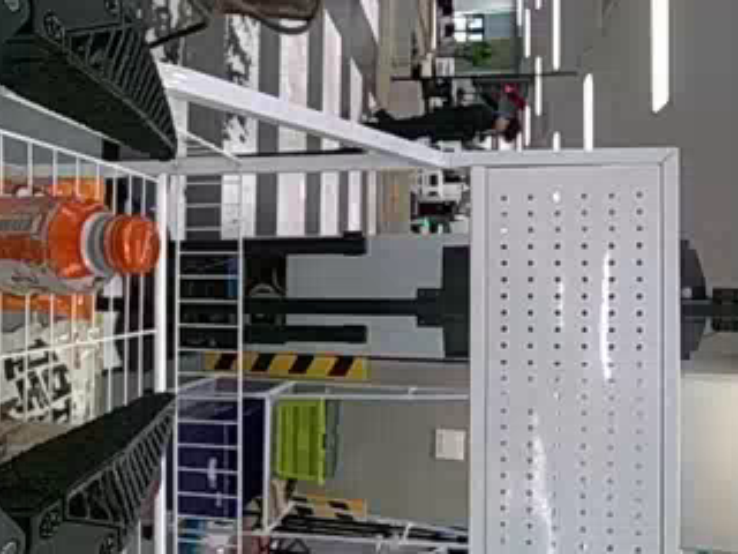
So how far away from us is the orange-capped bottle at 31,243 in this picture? 0.306 metres.
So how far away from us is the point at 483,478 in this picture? 0.495 metres.
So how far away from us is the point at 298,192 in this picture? 3.091 metres.
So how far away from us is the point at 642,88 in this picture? 4.038 metres.
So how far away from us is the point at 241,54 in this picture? 2.715 metres.
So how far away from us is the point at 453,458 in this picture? 2.101 metres.
